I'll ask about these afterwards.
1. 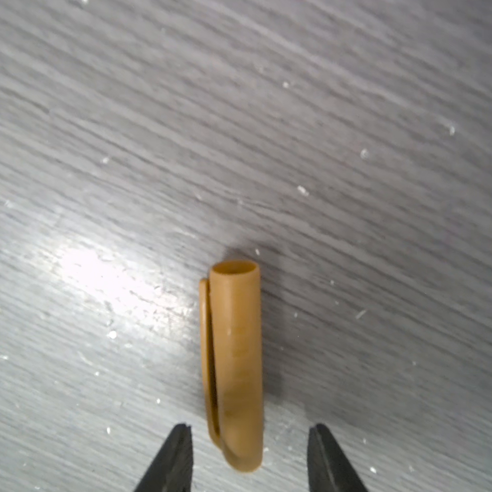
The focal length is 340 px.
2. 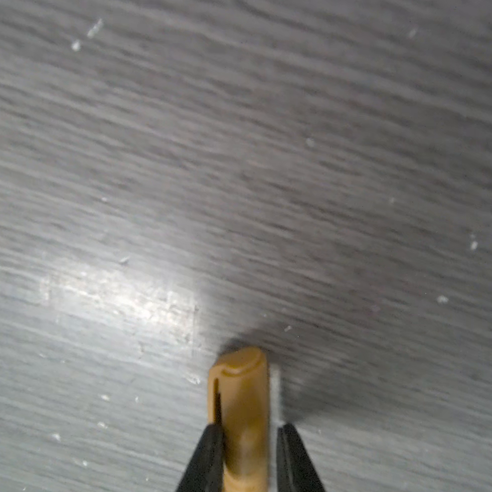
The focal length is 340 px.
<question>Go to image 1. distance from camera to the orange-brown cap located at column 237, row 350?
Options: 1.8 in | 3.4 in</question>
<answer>3.4 in</answer>
